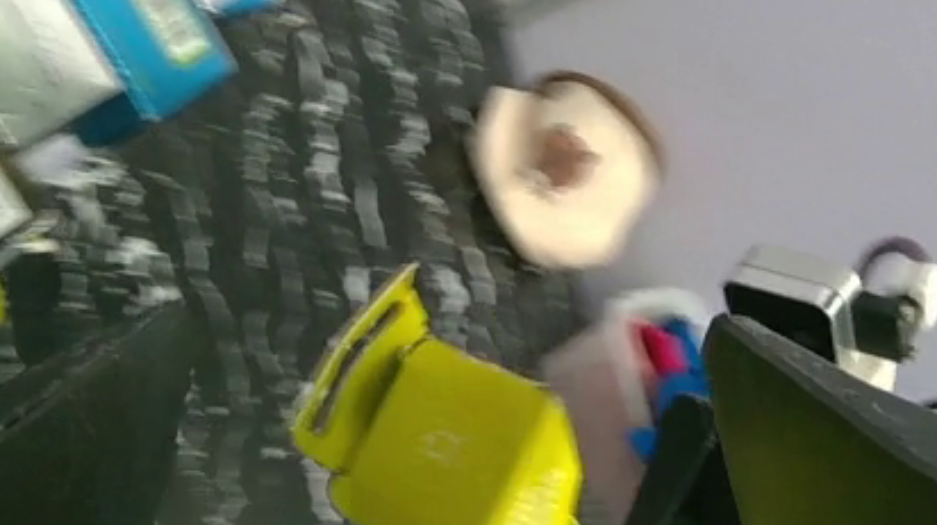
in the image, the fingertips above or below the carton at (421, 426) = above
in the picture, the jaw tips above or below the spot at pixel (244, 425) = above
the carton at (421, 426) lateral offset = left by 0.5 centimeters
